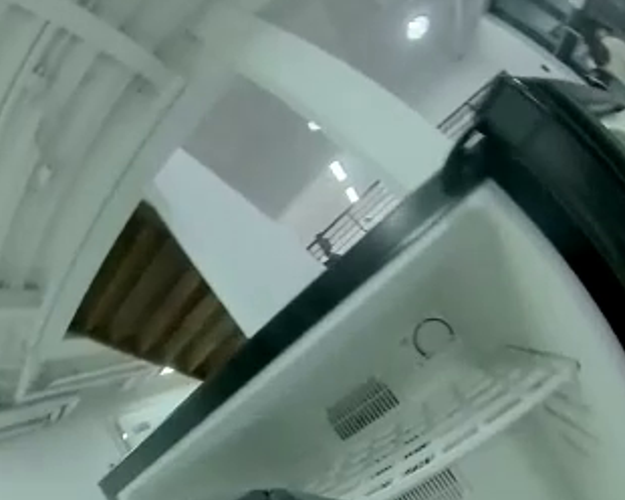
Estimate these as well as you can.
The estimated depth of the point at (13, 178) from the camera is 1.25 metres.
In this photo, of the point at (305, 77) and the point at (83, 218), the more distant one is the point at (83, 218).
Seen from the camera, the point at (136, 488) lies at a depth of 0.18 metres.
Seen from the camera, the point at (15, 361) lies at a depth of 1.75 metres.
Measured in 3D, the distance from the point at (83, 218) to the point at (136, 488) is 1.89 metres.
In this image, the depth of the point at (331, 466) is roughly 0.32 metres.
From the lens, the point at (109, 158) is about 1.55 metres away.
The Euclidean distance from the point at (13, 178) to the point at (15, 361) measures 1.70 metres.
